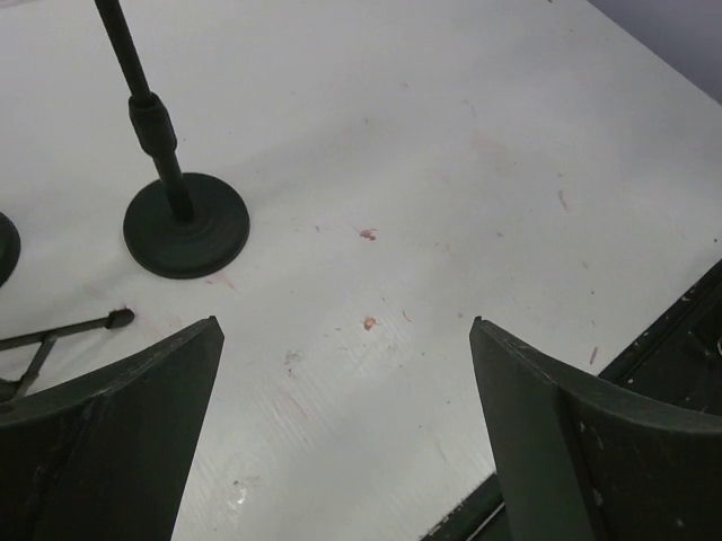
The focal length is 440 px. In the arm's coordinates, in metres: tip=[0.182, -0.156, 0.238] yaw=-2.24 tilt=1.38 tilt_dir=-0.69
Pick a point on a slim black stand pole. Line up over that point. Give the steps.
Slim black stand pole: pixel (186, 225)
Going straight down, the gripper lands at: (315, 437)
Offset right in the image ≈ -0.126 m
Offset up in the image ≈ 0.173 m
Image right, in the arm's axes = (cos(yaw), sin(yaw)) = (cos(-2.24), sin(-2.24)) = (-0.620, -0.784)
Image up, in the arm's axes = (-sin(yaw), cos(yaw)) = (0.784, -0.620)
Move = offset right * image right + offset up * image up = -0.126 * (-0.620, -0.784) + 0.173 * (0.784, -0.620) = (0.214, -0.008) m
Target = tip + move = (0.182, -0.156) + (0.214, -0.008) = (0.396, -0.164) m
Distance to move = sqrt(0.214^2 + (-0.008)^2) = 0.214 m
Lined up before moving (within 0.02 m)? 0.214 >= 0.02, so no
